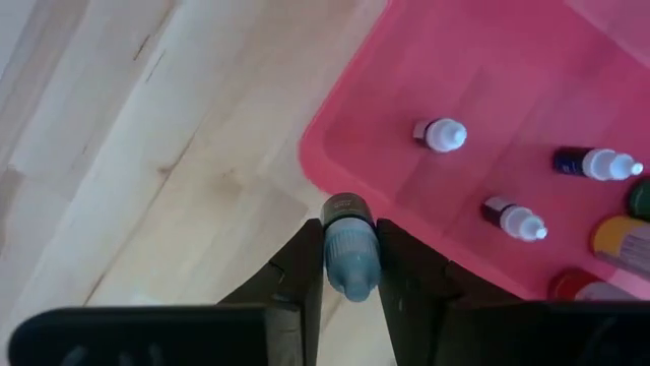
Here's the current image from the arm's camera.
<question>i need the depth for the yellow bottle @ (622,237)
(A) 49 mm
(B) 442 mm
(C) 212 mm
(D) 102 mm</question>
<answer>(C) 212 mm</answer>
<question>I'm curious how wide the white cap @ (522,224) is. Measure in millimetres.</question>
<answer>17 mm</answer>
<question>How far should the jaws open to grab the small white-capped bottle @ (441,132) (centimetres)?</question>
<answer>1.8 cm</answer>
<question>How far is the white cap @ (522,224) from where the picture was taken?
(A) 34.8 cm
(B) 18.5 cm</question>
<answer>(B) 18.5 cm</answer>
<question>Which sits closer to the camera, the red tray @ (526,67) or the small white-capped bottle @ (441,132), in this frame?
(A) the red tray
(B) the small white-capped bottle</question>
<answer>(B) the small white-capped bottle</answer>
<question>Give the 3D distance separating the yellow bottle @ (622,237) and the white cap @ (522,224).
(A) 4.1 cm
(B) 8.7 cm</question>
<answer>(B) 8.7 cm</answer>
